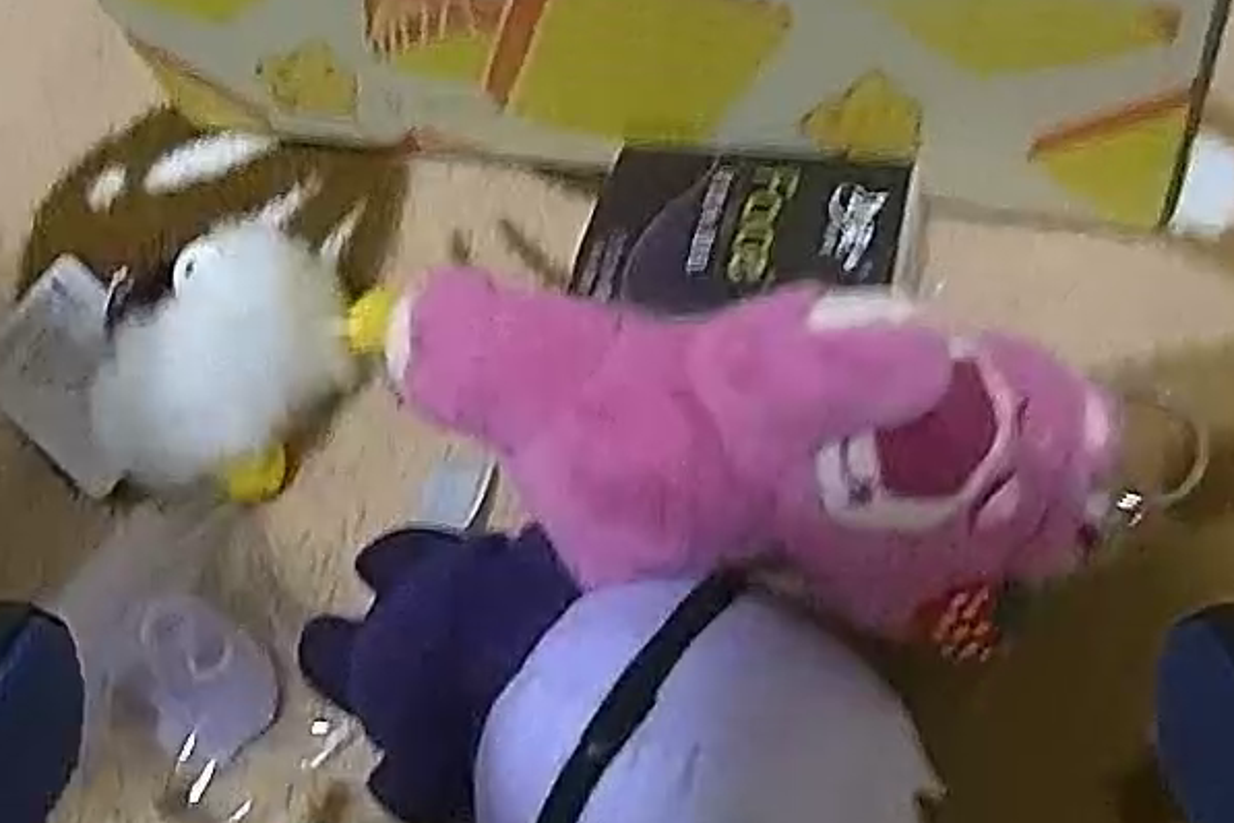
(1) How long is the pink plush @ [747, 443] at its longest point (cm)?
Solution: 11.7 cm
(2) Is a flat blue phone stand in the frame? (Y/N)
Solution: N
(3) Find a white fluffy bird plush. Give the pixel, then the depth in cm.
Solution: [222, 364], 24.5 cm
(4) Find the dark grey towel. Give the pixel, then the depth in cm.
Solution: dark grey towel not found
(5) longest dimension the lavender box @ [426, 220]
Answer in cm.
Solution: not in frame
